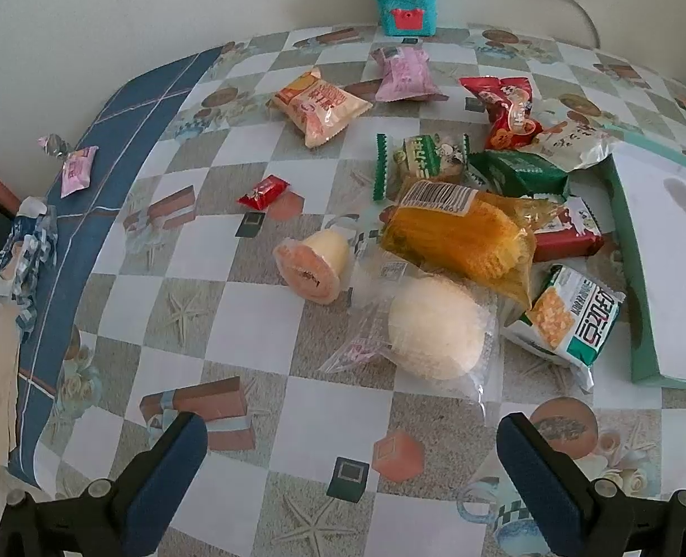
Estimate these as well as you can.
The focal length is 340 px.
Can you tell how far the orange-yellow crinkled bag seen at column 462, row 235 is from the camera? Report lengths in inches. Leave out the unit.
6.7
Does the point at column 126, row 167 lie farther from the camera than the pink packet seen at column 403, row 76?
Yes.
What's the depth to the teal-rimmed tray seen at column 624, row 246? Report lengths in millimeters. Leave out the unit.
194
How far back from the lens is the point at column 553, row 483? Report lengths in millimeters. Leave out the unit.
62
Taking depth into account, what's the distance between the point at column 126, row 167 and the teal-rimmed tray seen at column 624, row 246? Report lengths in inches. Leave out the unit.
20.6
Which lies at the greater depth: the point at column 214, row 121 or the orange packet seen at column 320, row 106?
point at column 214, row 121
